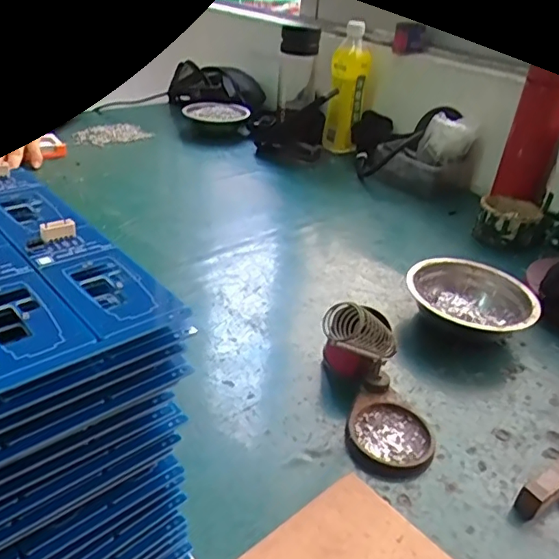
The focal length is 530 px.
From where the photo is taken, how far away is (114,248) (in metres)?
0.267

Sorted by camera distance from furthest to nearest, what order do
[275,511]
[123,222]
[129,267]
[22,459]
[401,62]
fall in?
[401,62]
[123,222]
[275,511]
[129,267]
[22,459]

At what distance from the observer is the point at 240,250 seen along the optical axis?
64.8 cm

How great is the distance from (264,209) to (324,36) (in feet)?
1.446

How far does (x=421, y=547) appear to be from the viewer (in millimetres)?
340

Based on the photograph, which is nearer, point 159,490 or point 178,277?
point 159,490

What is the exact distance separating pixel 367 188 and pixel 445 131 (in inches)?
5.52

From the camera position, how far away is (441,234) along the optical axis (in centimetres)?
72.7

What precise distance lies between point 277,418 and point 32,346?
25.5 centimetres

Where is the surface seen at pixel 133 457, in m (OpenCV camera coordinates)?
(-0.072, 0.088, 0.261)

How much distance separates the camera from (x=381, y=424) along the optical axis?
0.424m

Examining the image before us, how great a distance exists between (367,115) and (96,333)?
802 mm

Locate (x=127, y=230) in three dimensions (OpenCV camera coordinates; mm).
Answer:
(-191, -61, 667)

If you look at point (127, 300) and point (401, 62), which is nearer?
point (127, 300)

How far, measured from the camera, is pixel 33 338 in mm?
204

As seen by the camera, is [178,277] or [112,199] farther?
[112,199]

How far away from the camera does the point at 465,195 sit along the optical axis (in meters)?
0.773

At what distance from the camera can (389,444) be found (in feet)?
1.336

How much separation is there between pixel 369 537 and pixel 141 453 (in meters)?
0.170

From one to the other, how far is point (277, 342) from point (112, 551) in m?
0.263

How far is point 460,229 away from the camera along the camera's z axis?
71.2 cm

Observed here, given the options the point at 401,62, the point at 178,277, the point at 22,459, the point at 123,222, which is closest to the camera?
the point at 22,459

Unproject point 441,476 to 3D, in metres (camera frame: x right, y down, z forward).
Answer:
(0.119, 0.144, 0.389)
